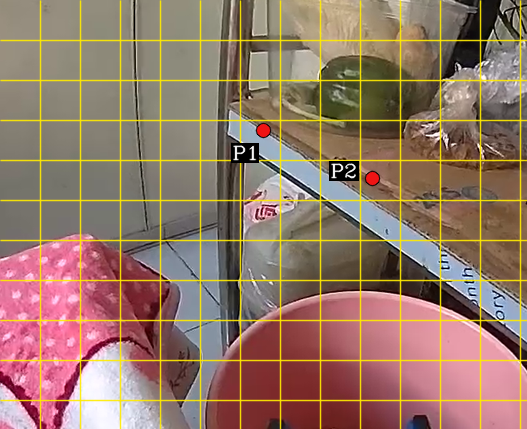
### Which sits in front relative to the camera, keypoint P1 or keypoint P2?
keypoint P2

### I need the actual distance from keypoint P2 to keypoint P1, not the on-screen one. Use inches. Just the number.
6.5

